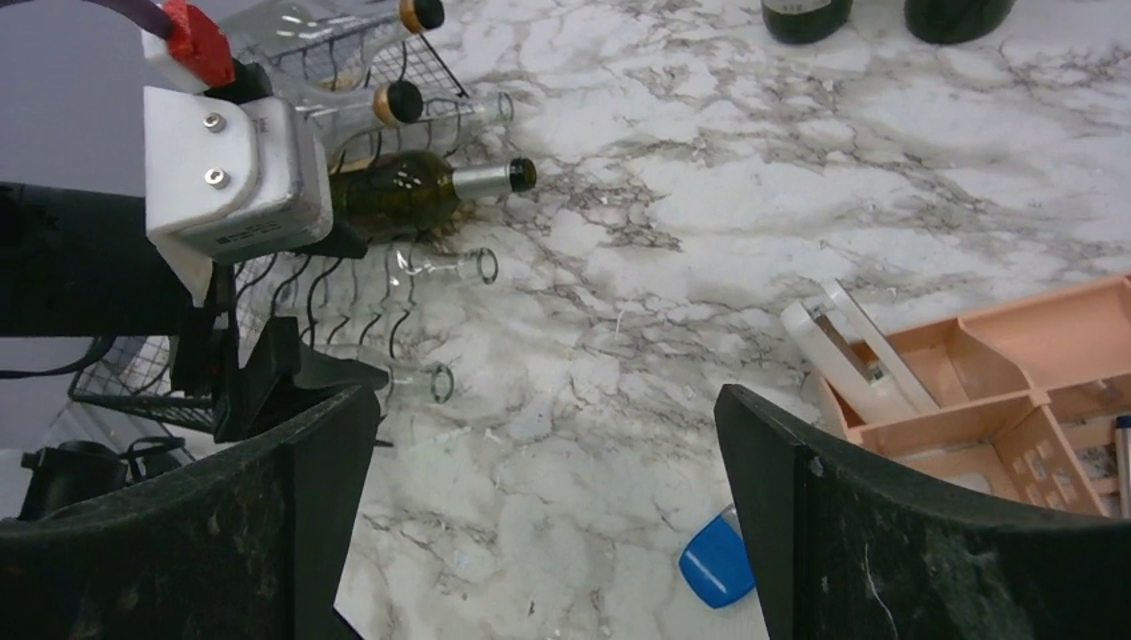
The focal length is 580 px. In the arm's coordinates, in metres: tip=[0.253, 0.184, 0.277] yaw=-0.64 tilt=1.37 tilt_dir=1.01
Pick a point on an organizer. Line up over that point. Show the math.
Organizer: pixel (1030, 410)
Going straight down, the gripper lands at: (707, 529)
Offset right in the image: about 0.163 m
Offset up in the image: about 0.035 m
Image right, in the arm's axes = (cos(yaw), sin(yaw)) = (cos(-0.64), sin(-0.64)) = (0.802, -0.597)
Image up, in the arm's axes = (-sin(yaw), cos(yaw)) = (0.597, 0.802)
Move = offset right * image right + offset up * image up = 0.163 * (0.802, -0.597) + 0.035 * (0.597, 0.802) = (0.152, -0.069) m
New position = tip + move = (0.253, 0.184) + (0.152, -0.069) = (0.405, 0.115) m
Length of the move = sqrt(0.152^2 + (-0.069)^2) = 0.167 m
Lined up already (within 0.02 m)? 0.167 >= 0.02, so no
